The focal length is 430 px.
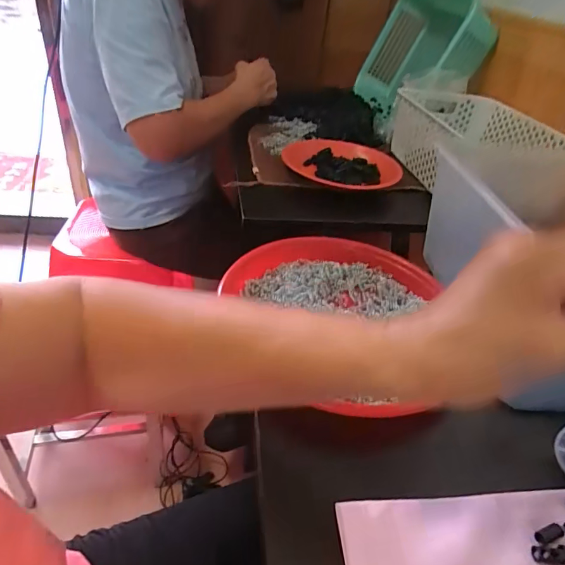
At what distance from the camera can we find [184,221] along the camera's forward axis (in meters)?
0.900

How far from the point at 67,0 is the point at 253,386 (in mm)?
768

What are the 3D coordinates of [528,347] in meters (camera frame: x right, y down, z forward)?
(0.104, 0.028, 0.181)

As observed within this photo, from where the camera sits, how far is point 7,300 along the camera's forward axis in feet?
0.802

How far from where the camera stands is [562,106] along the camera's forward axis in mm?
766

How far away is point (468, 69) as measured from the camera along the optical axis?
88.6cm

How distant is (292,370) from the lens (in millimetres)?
237

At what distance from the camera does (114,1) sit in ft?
2.192

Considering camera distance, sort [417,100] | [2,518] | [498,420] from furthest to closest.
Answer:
1. [417,100]
2. [498,420]
3. [2,518]

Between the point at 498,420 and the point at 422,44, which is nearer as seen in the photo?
the point at 498,420

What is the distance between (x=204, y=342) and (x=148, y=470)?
0.947 metres

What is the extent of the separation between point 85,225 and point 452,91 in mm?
902

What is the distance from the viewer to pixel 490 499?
0.298 metres

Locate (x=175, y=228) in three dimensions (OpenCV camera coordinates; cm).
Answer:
(-22.8, -11.4, 90.9)

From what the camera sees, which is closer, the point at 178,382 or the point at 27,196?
the point at 178,382

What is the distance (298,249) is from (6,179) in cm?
224.4

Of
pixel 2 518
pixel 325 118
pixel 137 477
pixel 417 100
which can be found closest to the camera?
pixel 2 518

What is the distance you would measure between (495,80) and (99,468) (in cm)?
124.9

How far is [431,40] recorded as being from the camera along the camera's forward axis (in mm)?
1185

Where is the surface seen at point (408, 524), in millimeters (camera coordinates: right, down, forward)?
(82, 157, 278)

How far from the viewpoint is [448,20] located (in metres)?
1.147

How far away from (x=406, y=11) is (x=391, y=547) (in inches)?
48.09

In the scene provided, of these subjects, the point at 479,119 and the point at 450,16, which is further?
the point at 450,16
